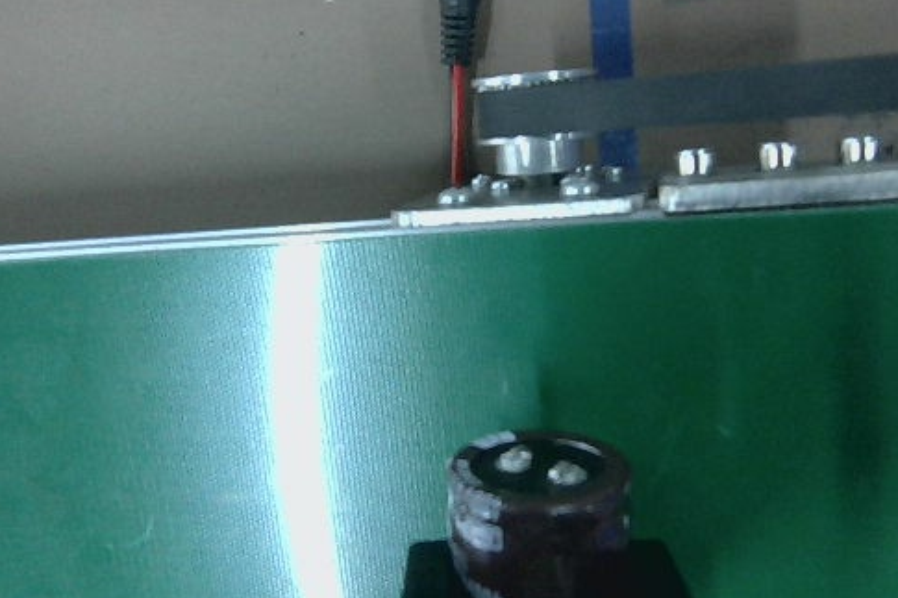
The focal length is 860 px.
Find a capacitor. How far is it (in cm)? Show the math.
Location: (536, 498)
Opposite edges: (460, 576), (628, 576)
Size in the image = 628 - 460 = 168 px
True size ≈ 2.7 cm
Depth = focal length · true size / size in the image = 860 · 2.7 / 168 = 13.8 cm
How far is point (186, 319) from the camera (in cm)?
18.3
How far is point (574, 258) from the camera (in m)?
0.161
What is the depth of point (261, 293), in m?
0.177
